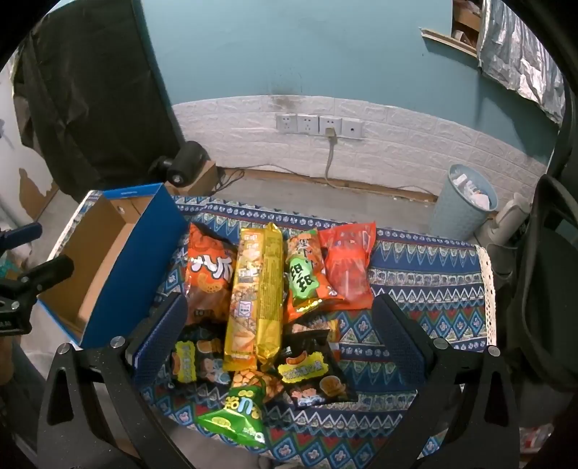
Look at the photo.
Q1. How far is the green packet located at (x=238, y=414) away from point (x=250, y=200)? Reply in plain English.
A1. The estimated distance from point (x=250, y=200) to the green packet located at (x=238, y=414) is 88.8 centimeters.

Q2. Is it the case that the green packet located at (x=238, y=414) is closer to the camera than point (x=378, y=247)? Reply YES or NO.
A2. YES

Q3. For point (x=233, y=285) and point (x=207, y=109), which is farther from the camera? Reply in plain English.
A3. Of point (x=233, y=285) and point (x=207, y=109), the camera is farther from point (x=207, y=109).

